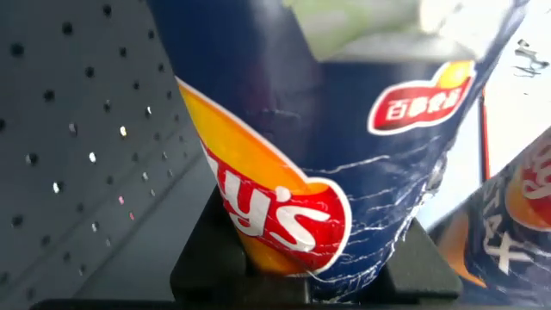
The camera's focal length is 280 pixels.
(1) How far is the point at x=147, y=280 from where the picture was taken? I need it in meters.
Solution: Looks like 0.215 meters.
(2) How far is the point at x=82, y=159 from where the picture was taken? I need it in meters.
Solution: Looks like 0.168 meters.
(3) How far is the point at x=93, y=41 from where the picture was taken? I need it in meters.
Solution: Looks like 0.148 meters.
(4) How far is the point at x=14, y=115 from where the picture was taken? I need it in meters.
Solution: Looks like 0.126 meters.
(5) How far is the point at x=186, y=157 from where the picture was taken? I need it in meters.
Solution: Looks like 0.277 meters.
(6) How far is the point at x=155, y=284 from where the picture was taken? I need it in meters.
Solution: Looks like 0.214 meters.
